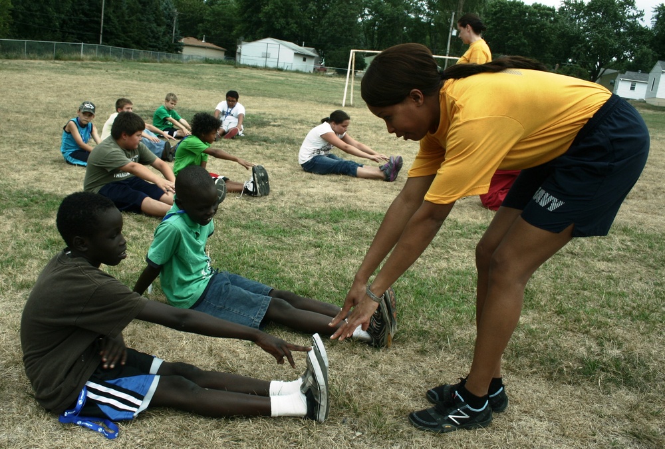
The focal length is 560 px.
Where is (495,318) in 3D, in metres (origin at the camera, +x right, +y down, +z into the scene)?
(0.70, 0.41, 2.41)

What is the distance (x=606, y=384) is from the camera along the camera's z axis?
304 cm

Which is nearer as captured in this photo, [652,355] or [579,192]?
[579,192]

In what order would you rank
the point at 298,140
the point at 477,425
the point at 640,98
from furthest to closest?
the point at 640,98, the point at 298,140, the point at 477,425

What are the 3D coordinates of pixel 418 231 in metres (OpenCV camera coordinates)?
(0.33, 0.03, 2.17)

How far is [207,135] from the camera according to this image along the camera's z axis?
6246 millimetres

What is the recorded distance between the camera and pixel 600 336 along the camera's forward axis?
3.55 m

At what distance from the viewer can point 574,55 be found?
6506 cm

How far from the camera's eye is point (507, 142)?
2.06 m

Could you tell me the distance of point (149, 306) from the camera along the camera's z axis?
2.42 m

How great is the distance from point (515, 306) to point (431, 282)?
192cm

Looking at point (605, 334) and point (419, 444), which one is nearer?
point (419, 444)

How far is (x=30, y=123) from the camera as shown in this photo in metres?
10.4

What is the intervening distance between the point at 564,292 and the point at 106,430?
330 centimetres

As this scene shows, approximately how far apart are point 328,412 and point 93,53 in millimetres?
36943

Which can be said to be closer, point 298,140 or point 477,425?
point 477,425

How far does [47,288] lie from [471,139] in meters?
1.79

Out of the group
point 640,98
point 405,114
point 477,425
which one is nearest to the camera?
point 405,114

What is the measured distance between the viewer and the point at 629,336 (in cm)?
358

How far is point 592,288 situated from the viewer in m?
4.36

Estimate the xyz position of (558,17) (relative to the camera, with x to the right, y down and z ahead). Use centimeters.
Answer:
(2818, -2574, 6994)

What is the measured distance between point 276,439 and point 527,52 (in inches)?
2814

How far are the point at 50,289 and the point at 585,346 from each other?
296 cm
